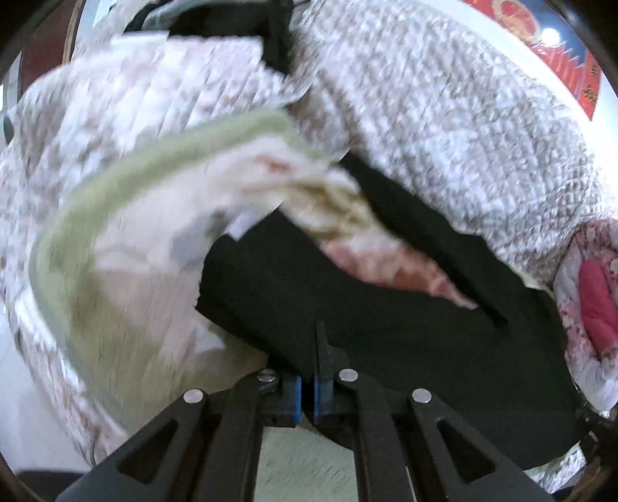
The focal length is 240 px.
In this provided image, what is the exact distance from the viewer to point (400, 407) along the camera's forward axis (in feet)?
0.211

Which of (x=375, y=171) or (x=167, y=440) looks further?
(x=375, y=171)

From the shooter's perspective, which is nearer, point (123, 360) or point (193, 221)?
point (123, 360)

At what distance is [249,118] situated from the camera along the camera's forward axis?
0.286 meters

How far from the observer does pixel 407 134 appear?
38.9 centimetres

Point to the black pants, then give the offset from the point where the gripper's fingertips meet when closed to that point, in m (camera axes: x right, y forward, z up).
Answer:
[406, 331], offset (0.074, 0.028, -0.014)

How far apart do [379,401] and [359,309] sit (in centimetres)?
9.5

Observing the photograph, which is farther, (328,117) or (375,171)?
(328,117)

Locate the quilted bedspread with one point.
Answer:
(443, 128)

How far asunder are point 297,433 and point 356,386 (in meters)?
0.081

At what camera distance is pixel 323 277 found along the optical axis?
0.531 feet

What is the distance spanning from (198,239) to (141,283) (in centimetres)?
5.9

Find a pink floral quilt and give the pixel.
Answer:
(591,293)

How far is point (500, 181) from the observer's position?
36.8cm

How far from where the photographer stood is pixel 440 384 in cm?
14.4

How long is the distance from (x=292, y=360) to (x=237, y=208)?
16.3 centimetres

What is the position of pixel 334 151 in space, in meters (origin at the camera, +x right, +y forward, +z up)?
(0.061, 0.449, 0.236)

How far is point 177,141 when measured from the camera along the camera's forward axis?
0.192 metres

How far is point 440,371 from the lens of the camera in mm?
151

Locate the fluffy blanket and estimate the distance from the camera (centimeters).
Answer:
(128, 278), 13.6 centimeters

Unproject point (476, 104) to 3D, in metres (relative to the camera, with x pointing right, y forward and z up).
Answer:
(0.365, 0.315, 0.343)
